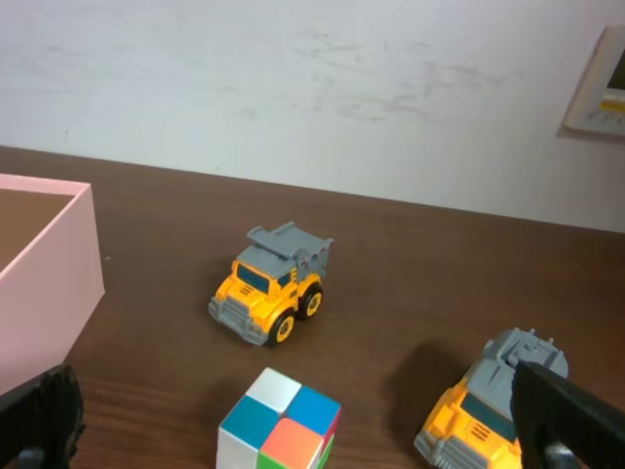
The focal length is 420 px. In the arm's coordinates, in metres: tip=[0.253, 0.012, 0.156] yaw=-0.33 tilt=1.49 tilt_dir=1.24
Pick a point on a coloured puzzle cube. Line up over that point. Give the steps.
Coloured puzzle cube: pixel (279, 425)
Going straight down, the gripper lands: below the picture
Gap right in the picture ≈ 0.010 m
Gap up in the picture ≈ 0.078 m
Picture right, in the arm's axes = (cos(yaw), sin(yaw)) = (cos(-0.33), sin(-0.33)) = (0.946, -0.324)
Picture up, in the arm's axes = (-sin(yaw), cos(yaw)) = (0.324, 0.946)
Move = gap right · picture right + gap up · picture up = 0.010 · (0.946, -0.324) + 0.078 · (0.324, 0.946) = (0.035, 0.071) m
New position = tip + move = (0.253, 0.012) + (0.035, 0.071) = (0.288, 0.083) m
Length of the move = √(0.035² + 0.071²) = 0.079 m
Lined up before moving (within 0.02 m)? 0.079 ≥ 0.02, so no
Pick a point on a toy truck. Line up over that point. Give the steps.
Toy truck: pixel (270, 293)
Going straight down, the gripper lands: below the picture
Gap right in the picture ≈ 0.001 m
Gap up in the picture ≈ 0.189 m
Picture right, in the arm's axes = (cos(yaw), sin(yaw)) = (cos(-0.33), sin(-0.33)) = (0.946, -0.324)
Picture up, in the arm's axes = (-sin(yaw), cos(yaw)) = (0.324, 0.946)
Move = gap right · picture right + gap up · picture up = 0.001 · (0.946, -0.324) + 0.189 · (0.324, 0.946) = (0.062, 0.178) m
New position = tip + move = (0.253, 0.012) + (0.062, 0.178) = (0.315, 0.190) m
Length of the move = √(0.062² + 0.178²) = 0.188 m
Lined up before moving (within 0.02 m)? 0.188 ≥ 0.02, so no
